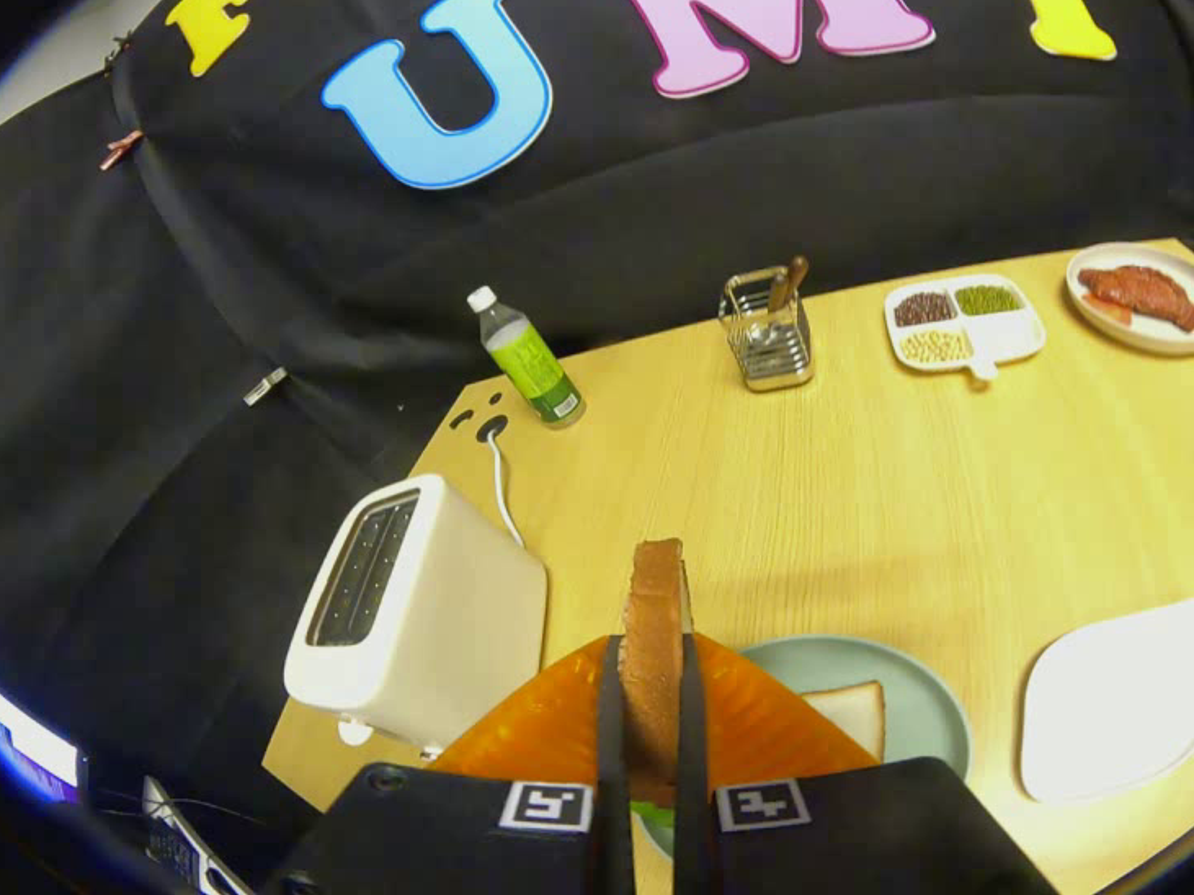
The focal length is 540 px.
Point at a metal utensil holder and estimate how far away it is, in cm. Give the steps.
Location: (765, 330)
Edge pixels: (725, 327), (806, 322)
Size in the image = √((806 - 725)² + (327 - 322)²) = 81 px
Physical size ≈ 8.0 cm
Depth = focal length · physical size / size in the image = 540 · 8.0 / 81 = 53.3 cm
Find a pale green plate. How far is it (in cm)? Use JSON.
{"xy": [931, 698], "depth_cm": 24.4}
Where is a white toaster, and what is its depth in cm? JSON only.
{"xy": [412, 611], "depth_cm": 27.5}
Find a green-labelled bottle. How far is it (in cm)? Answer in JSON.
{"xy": [528, 360], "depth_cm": 59.9}
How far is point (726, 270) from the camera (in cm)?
68.5
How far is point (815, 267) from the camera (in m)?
0.656
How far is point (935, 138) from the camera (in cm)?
48.0
